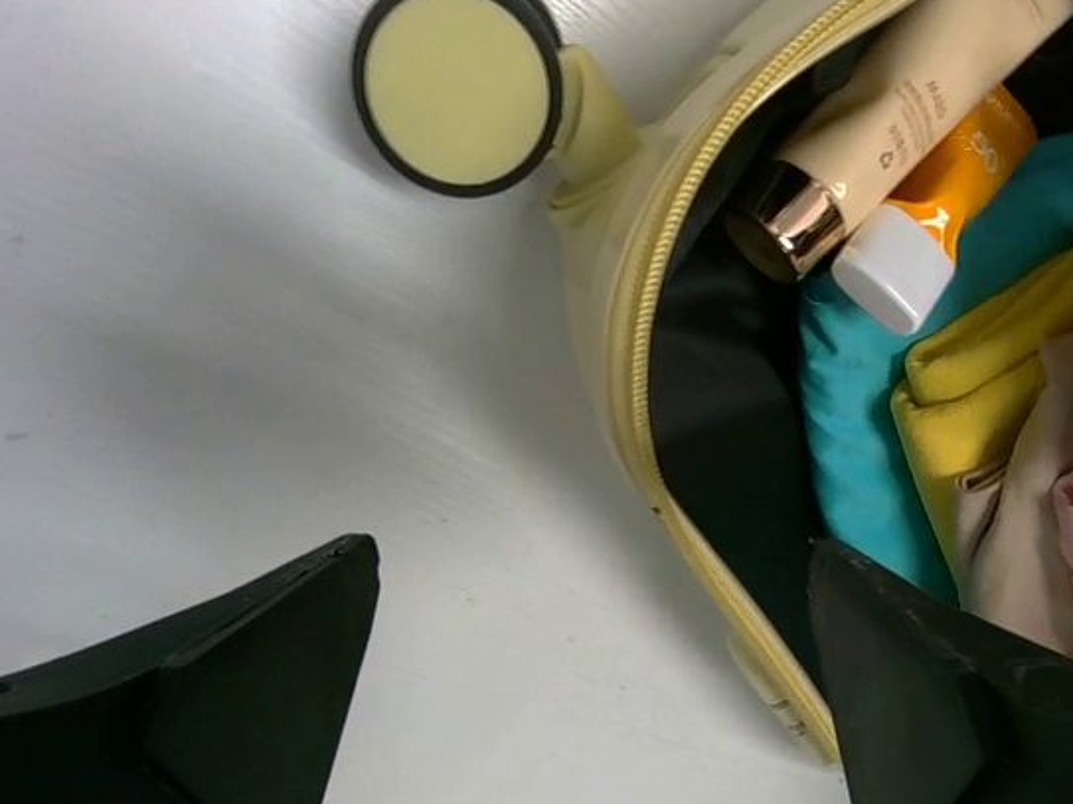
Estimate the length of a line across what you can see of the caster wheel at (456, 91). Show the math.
Actual span ≈ 5.4 cm
Edges: (352, 91), (562, 91)
Span in pixels = 562 - 352 = 210 px
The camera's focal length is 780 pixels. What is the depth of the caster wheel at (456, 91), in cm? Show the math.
Depth = focal length × actual span / span in pixels = 780 × 5.4 / 210 = 20.1 cm
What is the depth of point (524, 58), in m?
0.197
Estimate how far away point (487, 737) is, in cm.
37.4
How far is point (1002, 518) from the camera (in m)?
0.284
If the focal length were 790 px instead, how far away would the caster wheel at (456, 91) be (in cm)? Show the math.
Depth = focal length × actual span / span in pixels = 790 × 5.4 / 210 = 20.3 cm
